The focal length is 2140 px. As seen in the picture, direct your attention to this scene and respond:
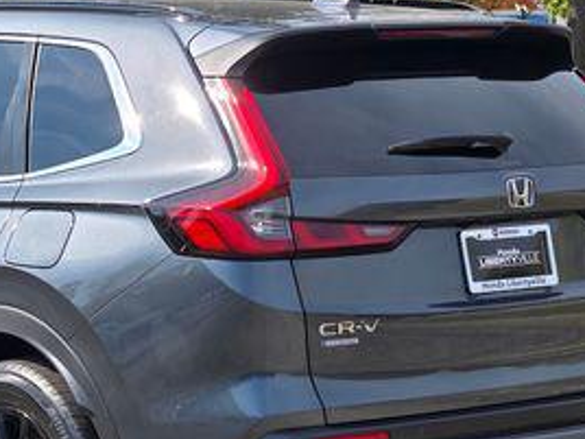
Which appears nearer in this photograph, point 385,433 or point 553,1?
point 385,433

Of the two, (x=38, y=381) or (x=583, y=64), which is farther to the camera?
(x=583, y=64)

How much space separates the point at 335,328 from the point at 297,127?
1.84 feet

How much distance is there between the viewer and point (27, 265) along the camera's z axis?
582cm

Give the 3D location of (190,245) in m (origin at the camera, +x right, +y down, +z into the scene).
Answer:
(-0.26, 0.07, 5.48)

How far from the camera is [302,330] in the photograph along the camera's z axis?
17.8ft

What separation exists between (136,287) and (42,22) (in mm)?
1111

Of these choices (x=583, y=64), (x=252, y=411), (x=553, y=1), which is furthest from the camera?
(x=553, y=1)

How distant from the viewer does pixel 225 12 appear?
610 centimetres

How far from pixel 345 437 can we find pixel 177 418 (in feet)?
1.42

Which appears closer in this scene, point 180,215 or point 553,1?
point 180,215

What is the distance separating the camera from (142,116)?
19.1 feet

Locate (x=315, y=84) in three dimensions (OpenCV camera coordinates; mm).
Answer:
(61, -365, 5802)

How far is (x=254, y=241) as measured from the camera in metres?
5.43

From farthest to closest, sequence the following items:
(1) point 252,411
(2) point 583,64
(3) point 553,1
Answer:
(3) point 553,1 > (2) point 583,64 > (1) point 252,411

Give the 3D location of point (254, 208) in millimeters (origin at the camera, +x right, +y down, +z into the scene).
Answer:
(-97, -28, 5447)

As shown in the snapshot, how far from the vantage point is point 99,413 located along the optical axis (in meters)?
5.63

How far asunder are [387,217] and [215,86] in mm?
581

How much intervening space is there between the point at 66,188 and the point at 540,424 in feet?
4.73

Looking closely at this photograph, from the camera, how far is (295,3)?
6504mm

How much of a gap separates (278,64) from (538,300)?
3.14ft

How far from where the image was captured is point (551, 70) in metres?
6.37

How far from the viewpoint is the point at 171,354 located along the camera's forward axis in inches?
216
